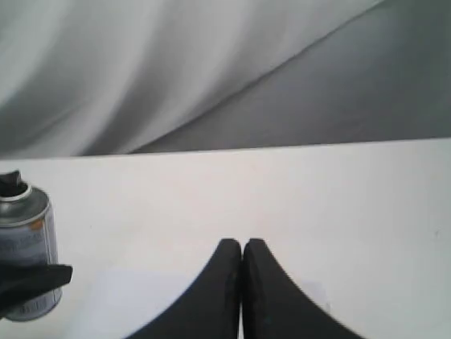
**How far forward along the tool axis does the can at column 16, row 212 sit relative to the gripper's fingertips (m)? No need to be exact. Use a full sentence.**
Projected onto the approach axis, the distance from the fingertips to the can at column 16, row 212 comes to 0.20 meters.

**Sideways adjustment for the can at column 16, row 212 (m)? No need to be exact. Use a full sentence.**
Compared with the fingertips, the can at column 16, row 212 sits off to the side by 0.18 meters to the left.

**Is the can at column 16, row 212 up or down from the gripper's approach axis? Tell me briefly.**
You'd move down.

